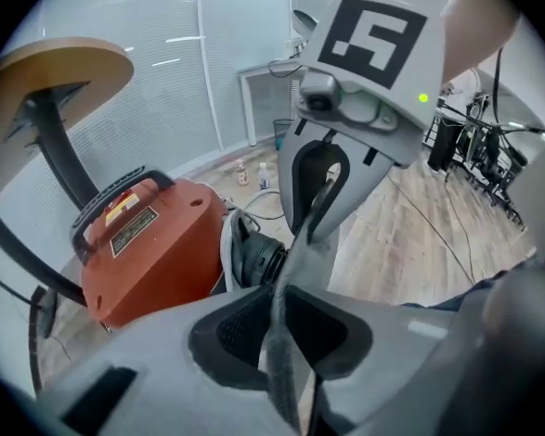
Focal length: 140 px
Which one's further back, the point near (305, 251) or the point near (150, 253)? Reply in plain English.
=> As for the point near (305, 251) and the point near (150, 253), the farther away is the point near (305, 251).
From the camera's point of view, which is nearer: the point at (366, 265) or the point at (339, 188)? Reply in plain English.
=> In this photo, of the point at (366, 265) and the point at (339, 188), the one closer to the camera is the point at (339, 188).
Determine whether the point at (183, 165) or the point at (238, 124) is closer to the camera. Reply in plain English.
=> Of the two, the point at (183, 165) and the point at (238, 124), the one nearest the camera is the point at (183, 165).
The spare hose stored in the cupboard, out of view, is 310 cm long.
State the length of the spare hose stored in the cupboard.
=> 310 cm
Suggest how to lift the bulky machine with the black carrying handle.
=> Grip it firmly by the handle
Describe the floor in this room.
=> Light wood-look planks
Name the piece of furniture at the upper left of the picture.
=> A round wooden-topped table
